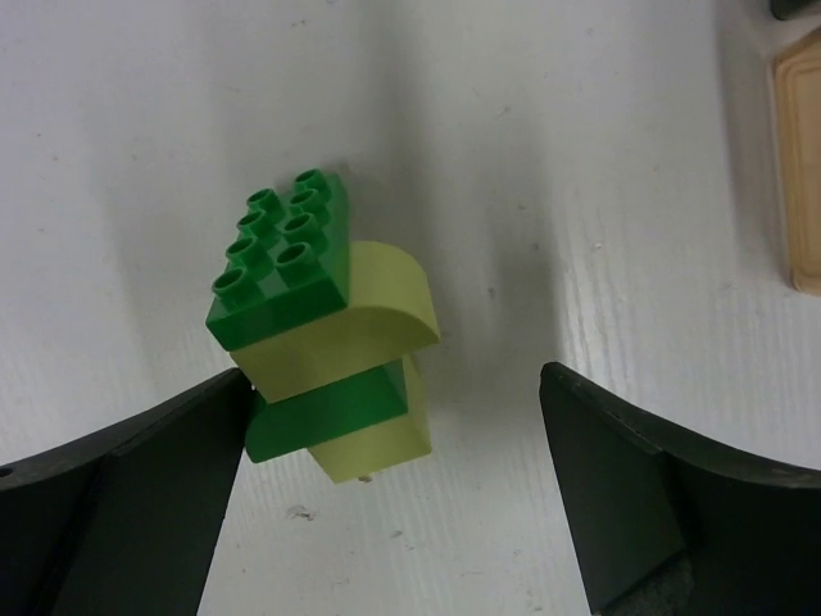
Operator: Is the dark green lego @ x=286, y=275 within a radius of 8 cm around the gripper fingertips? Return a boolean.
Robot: true
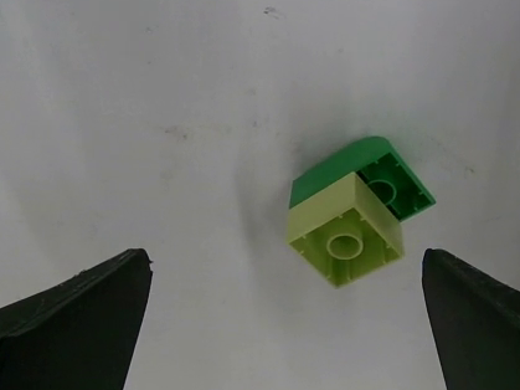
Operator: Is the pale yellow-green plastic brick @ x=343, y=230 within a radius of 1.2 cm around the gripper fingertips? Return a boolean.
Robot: false
